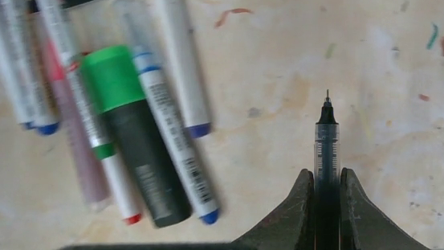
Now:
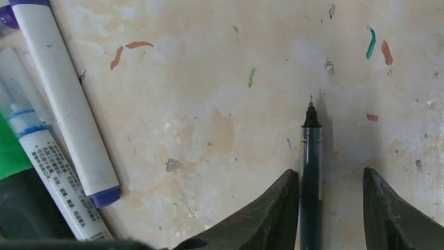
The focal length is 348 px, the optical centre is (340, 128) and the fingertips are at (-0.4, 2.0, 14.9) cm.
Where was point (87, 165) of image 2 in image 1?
[189, 103]
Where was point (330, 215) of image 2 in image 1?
[377, 171]
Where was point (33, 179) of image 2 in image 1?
[145, 108]
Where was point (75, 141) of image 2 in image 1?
[183, 82]
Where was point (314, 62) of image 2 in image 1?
[383, 45]
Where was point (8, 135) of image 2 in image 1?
[131, 70]
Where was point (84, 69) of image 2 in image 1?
[194, 24]
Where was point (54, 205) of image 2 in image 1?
[157, 130]
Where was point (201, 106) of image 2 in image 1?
[285, 68]
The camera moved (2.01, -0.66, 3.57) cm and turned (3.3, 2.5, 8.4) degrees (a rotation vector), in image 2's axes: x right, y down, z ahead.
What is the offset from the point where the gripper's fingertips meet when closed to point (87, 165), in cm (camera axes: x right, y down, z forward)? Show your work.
Same point in image 1: (189, 103)
Lens distortion: small
Corrected for the turn = (189, 103) rotated by (-3.3, -2.5, -8.4) degrees = (170, 147)
Parallax in x = 170 - 87 = 83 px
Pixels from centre = 170 - 340 = -170 px
Depth = (focal length · move right - pixels from centre · move ahead) / parallax = (348 · 2.01 - (-170) · 3.57) / 83 = (699.48 - (-606.9)) / 83 = 1306.38 / 83 = 15.7 cm
Right of the camera ≈ -11.6 cm
Down from the camera ≈ 1.7 cm
From the fingertips = (right, down, depth) - fingertips = (-11.6, 1.7, 15.7) - (-0.4, 2.0, 14.9) = (-11.2, -0.3, 0.8) cm
If I closed now, would that point be between the fingertips? no
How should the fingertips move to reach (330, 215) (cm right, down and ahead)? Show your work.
Same point in image 1: (377, 171)
Lens distortion: small
Corrected for the turn = (377, 171) rotated by (-3.3, -2.5, -8.4) degrees = (369, 186)
Parallax in x = 369 - 330 = 39 px
Pixels from centre = 369 - 340 = 29 px
Depth = (focal length · move right - pixels from centre · move ahead) / parallax = (348 · 2.01 - 29 · 3.57) / 39 = (699.48 - 103.53) / 39 = 595.95 / 39 = 15.3 cm
Right of the camera = (x - centre x) · depth / focal length = (330 - 340) · 15.3 / 348 = -0.4 cm
Down from the camera = (y - centre y) · depth / focal length = (215 - 128) · 15.3 / 348 = 3.8 cm
From the fingertips = (right, down, depth) - fingertips = (-0.4, 3.8, 15.3) - (-0.4, 2.0, 14.9) = (0.0, 1.8, 0.4) cm
If I closed now, would that point be between the fingertips? maybe
